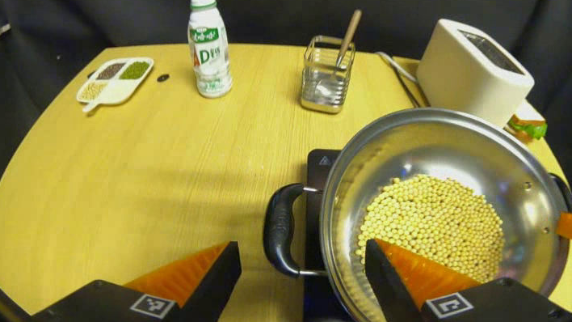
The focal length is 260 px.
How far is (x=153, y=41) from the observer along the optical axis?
1.896 ft

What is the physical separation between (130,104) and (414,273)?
525mm

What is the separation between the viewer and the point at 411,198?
246 millimetres

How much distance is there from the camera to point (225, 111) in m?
0.422

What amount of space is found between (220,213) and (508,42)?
963 millimetres

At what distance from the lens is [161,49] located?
557mm

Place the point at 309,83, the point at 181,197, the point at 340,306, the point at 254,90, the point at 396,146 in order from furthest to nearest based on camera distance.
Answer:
the point at 254,90 → the point at 309,83 → the point at 181,197 → the point at 396,146 → the point at 340,306

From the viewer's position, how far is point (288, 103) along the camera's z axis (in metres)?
0.435

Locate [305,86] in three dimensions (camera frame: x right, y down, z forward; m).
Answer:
(0.031, -0.136, 0.399)

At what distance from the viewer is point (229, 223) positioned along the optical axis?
30.1 centimetres

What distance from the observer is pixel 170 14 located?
514 mm

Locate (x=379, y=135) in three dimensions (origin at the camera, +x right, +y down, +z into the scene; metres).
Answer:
(0.084, -0.025, 0.221)

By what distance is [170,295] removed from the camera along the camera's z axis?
8.4cm

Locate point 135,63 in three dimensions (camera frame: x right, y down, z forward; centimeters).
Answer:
(-35.8, -24.2, 48.9)

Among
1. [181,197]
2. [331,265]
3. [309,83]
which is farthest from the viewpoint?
[309,83]

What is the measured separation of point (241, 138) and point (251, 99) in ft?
0.340

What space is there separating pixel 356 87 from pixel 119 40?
0.669 meters

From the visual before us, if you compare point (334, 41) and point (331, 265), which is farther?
point (334, 41)

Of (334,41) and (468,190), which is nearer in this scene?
(468,190)

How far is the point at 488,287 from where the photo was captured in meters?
0.066

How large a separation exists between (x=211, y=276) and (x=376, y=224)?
0.564ft

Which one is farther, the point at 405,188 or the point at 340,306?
the point at 405,188

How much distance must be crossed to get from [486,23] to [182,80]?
845mm
